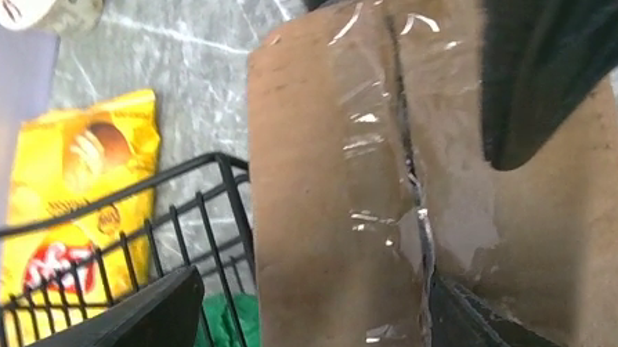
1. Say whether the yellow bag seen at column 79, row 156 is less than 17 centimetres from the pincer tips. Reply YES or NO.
NO
